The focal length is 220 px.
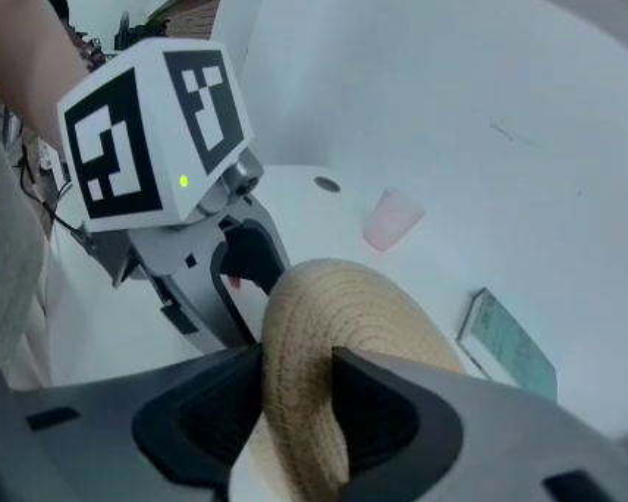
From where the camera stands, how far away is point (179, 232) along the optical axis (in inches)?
3.97

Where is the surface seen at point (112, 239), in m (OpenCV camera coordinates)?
(-0.098, -0.004, 0.083)

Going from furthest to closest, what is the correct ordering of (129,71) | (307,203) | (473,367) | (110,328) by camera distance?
(307,203) > (473,367) > (110,328) > (129,71)

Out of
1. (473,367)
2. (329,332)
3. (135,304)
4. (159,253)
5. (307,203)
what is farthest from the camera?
(307,203)

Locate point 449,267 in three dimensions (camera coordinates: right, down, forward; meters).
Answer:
(0.298, 0.039, 0.451)

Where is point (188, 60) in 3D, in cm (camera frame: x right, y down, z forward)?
(-4.8, -7.4, 6.1)

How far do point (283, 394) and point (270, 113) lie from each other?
2.489ft

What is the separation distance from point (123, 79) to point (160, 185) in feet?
0.130

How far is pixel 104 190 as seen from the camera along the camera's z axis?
6.3 cm

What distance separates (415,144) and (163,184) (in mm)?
505

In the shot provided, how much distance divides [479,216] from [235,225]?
0.450 m

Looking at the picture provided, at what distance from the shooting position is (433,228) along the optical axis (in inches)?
17.96

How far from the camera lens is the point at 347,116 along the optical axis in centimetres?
52.7

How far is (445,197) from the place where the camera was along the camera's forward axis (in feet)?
1.384

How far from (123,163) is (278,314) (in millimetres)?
98

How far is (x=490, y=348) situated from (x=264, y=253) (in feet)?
1.210

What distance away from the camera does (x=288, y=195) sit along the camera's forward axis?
41.9 centimetres

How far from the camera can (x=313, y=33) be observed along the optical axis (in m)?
0.492

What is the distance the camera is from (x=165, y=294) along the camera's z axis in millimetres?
105

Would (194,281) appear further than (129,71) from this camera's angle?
Yes

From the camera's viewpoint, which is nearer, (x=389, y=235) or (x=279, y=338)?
(x=279, y=338)

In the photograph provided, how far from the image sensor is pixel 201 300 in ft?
0.358

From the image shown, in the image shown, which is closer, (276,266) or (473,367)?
(276,266)
